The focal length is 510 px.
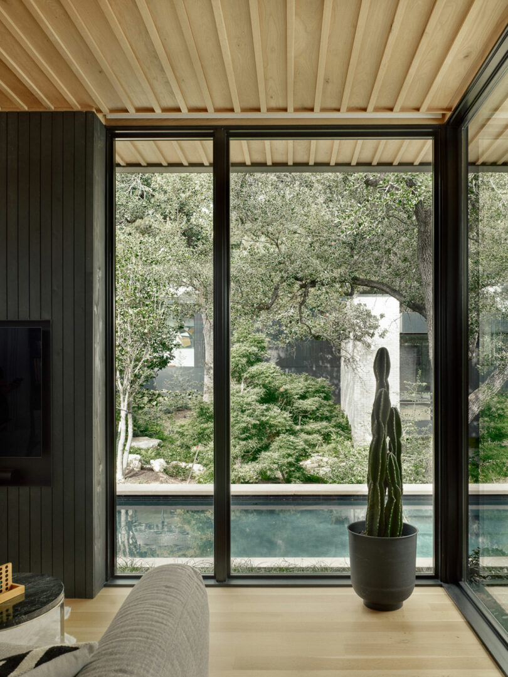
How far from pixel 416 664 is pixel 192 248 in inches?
96.0

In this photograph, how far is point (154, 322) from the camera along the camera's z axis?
10.4 feet

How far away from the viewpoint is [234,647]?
237 centimetres

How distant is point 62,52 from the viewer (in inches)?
92.2

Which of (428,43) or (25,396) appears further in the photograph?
(25,396)

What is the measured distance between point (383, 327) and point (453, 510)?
3.77ft

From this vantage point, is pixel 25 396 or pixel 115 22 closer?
pixel 115 22

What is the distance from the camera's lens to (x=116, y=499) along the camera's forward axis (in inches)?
124

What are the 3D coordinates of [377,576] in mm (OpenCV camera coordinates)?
(643, 1236, 2664)

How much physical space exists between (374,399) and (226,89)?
76.0 inches

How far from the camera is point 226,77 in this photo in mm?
2631

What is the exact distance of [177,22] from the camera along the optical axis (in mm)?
2195

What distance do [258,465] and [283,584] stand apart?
2.28ft

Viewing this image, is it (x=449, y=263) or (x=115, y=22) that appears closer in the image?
(x=115, y=22)

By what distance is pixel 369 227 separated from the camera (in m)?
3.13

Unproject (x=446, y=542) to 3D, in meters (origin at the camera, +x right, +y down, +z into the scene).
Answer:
(1.13, 1.20, 3.01)

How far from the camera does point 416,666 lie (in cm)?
221

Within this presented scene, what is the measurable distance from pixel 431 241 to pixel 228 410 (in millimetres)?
1617

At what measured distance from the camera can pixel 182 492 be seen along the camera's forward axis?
10.2 ft

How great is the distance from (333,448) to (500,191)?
166 centimetres

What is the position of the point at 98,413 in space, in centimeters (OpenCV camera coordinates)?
(-91, 44, 301)
